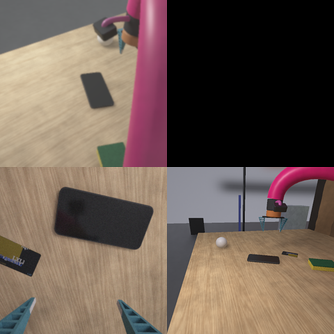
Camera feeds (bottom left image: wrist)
- left/right + up/down from the gripper's centerline to the phone
No need to be exact. Answer in a sentence.
- Adjust 41 millimetres to the right and 70 millimetres up.
- Could you work out how far sideways the hand needs to shift to line up with the card? No need to be exact. Tell me briefly.
- Something like 120 millimetres to the left.
- Please tell me how far I should go up or down in the tool frame to center on the card. No need to be exact. Tell me briefly.
- A correction of 2 millimetres up.
